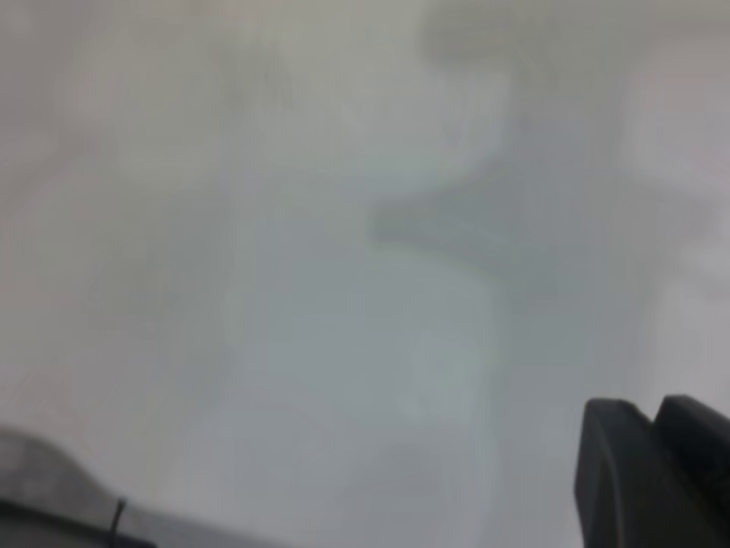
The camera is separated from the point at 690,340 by 33.1 cm.
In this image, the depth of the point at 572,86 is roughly 29.9 cm.
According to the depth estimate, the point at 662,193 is 31.0 cm from the camera.
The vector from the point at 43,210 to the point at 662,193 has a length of 28.4 cm.
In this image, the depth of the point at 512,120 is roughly 30.4 cm.
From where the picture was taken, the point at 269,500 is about 37.1 cm away.
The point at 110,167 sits 32.2 cm from the camera.
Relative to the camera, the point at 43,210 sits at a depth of 33.0 cm.
